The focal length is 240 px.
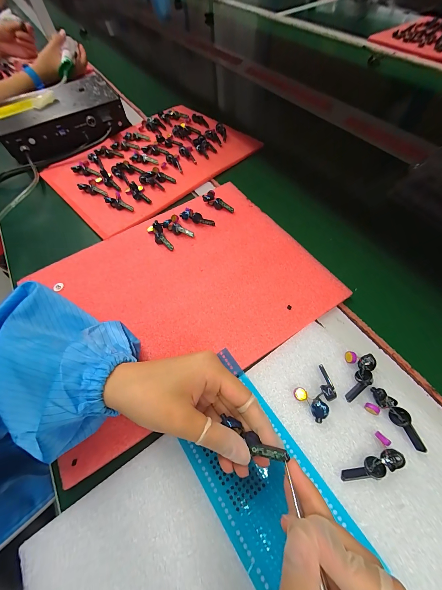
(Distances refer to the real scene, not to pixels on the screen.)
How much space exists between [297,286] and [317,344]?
75mm

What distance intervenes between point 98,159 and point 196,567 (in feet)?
1.90

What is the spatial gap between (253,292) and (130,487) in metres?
0.22

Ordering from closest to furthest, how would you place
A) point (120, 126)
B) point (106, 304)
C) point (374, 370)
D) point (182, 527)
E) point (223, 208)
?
point (182, 527), point (374, 370), point (106, 304), point (223, 208), point (120, 126)

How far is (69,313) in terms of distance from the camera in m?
0.27

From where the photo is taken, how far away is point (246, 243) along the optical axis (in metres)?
0.34

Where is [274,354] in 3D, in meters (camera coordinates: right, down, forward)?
(0.057, 0.064, 0.259)

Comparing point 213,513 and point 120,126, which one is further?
point 120,126

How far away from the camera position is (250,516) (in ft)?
0.64

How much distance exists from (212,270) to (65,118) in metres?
0.46

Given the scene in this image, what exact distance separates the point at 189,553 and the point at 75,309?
0.24m

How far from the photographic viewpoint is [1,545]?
0.22 m

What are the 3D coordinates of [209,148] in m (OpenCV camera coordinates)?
(-0.023, -0.283, 0.473)

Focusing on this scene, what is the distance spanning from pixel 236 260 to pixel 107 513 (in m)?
0.28

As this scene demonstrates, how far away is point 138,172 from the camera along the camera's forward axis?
1.442ft

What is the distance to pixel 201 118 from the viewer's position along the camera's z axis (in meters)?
0.53

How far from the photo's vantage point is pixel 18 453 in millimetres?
293

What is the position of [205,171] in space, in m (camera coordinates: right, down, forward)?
(-0.028, -0.221, 0.436)

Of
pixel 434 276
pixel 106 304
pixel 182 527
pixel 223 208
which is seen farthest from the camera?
pixel 434 276

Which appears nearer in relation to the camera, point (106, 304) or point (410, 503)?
point (410, 503)

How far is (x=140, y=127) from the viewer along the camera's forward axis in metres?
0.52

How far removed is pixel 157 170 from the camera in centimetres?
42.8
